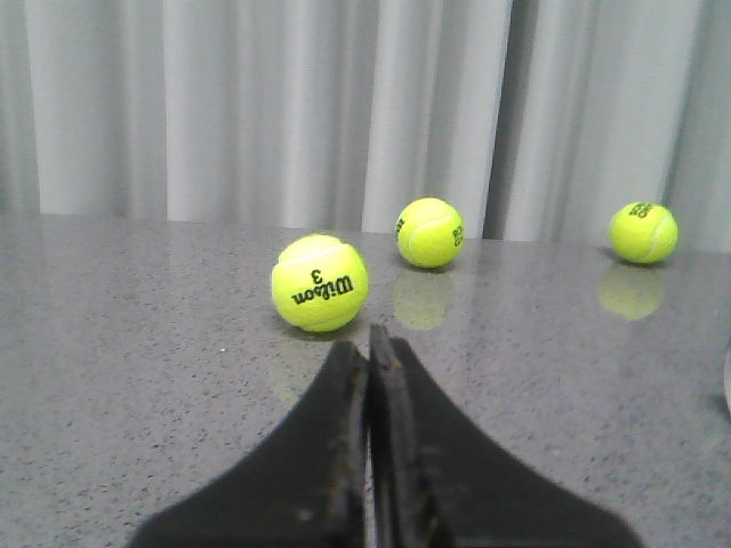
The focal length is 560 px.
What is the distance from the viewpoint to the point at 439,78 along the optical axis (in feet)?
2.145

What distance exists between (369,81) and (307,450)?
1.993 feet

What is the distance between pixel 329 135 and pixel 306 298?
0.334 m

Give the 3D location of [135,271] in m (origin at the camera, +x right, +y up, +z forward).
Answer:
(-0.203, -0.020, 0.495)

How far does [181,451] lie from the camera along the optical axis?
0.875ft

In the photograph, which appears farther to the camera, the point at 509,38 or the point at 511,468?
the point at 509,38

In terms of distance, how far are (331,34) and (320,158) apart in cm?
13.6

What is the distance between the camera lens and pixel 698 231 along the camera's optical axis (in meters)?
0.722

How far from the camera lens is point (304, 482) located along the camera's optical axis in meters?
0.067

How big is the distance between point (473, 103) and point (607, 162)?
7.23 inches

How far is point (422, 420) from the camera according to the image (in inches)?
3.29

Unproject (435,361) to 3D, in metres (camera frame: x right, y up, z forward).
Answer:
(0.046, -0.074, 0.369)

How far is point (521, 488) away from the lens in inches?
2.59

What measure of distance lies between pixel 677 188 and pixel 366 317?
49.6 centimetres

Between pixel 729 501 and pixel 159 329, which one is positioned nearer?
pixel 729 501

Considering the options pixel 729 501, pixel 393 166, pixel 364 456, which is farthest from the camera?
pixel 393 166

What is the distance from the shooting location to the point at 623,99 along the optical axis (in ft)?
2.162

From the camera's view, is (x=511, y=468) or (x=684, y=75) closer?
(x=511, y=468)

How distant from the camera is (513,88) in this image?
654 millimetres

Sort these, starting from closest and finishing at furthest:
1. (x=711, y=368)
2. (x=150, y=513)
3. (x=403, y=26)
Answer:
(x=150, y=513) < (x=711, y=368) < (x=403, y=26)

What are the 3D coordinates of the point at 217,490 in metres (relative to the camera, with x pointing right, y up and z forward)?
(-0.017, -0.028, 0.064)

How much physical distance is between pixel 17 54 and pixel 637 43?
0.684 m

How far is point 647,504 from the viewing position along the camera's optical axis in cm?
25.3
